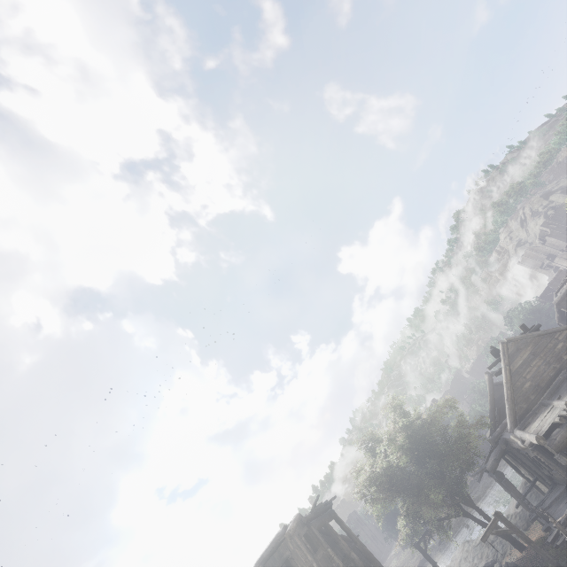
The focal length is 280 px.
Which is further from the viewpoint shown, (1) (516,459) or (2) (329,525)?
(1) (516,459)

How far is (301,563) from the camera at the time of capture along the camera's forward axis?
14773mm

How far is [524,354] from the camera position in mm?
17062

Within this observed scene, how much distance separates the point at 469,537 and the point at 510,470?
12167 mm

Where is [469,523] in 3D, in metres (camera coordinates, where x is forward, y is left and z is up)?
(43.91, -28.88, -37.11)

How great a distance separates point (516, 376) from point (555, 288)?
194 feet

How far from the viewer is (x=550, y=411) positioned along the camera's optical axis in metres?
14.4

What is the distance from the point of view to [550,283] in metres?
58.9

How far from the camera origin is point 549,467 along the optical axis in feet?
50.1

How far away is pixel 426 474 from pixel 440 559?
32.7 metres

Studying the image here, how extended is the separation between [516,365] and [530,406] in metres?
2.26

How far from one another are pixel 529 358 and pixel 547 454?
5097mm

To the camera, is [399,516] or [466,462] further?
[399,516]

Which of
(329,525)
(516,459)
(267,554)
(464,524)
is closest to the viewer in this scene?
(267,554)

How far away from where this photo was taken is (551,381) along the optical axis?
1602 centimetres

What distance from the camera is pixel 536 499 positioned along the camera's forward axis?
25.4m

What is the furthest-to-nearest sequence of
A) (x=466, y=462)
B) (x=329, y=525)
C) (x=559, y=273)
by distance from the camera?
(x=559, y=273) → (x=466, y=462) → (x=329, y=525)

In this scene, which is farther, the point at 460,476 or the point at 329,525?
the point at 460,476

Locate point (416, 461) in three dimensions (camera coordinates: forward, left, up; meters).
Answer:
(25.84, -12.15, -16.19)

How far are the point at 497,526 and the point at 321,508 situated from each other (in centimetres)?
1497

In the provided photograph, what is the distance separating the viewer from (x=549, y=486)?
61.0 ft

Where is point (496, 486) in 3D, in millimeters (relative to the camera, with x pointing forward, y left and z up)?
(45156, -33938, -32385)

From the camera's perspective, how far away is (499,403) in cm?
2730
